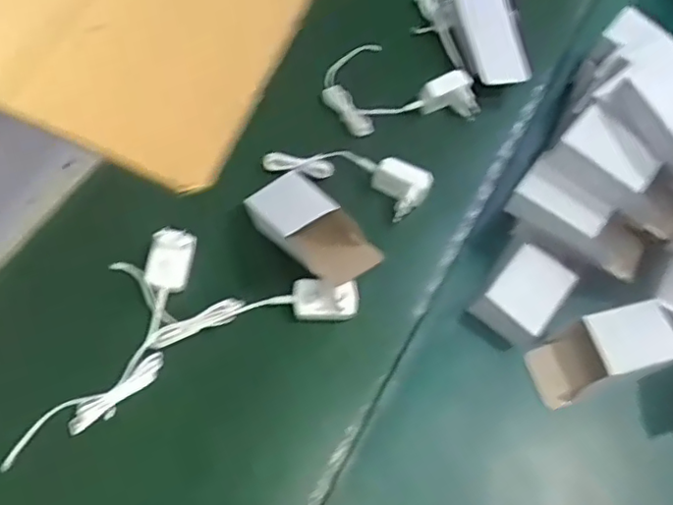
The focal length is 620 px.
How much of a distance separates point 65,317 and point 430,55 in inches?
22.61

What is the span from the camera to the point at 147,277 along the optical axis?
615mm

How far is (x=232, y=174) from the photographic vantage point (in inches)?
27.03

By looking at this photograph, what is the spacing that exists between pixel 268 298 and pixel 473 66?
41.8cm

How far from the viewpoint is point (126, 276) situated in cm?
60.7

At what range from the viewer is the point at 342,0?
3.010ft

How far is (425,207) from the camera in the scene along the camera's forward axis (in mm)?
849

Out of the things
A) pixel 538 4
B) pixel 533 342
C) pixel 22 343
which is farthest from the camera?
pixel 538 4

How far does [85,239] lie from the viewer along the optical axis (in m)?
0.585

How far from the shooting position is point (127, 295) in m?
0.605

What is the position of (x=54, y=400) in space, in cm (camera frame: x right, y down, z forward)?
(-26.2, 13.7, 55.9)

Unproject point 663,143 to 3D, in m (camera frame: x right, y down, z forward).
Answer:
(0.308, -0.103, 0.604)

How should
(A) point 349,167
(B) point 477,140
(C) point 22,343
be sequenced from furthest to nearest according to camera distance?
(B) point 477,140 > (A) point 349,167 > (C) point 22,343

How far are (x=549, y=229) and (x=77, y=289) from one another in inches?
18.98

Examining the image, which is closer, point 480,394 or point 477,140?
point 480,394

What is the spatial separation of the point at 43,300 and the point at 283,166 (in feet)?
0.969

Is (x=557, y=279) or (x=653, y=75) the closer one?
(x=557, y=279)

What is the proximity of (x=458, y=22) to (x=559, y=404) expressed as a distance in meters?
0.501

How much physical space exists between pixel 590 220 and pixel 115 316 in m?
0.476

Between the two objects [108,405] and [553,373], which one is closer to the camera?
[108,405]

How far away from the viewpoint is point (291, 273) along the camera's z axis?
2.145ft

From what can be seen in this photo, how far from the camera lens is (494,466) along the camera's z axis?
61.9cm

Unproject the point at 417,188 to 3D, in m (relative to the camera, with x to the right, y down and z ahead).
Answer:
(0.089, -0.072, 0.694)
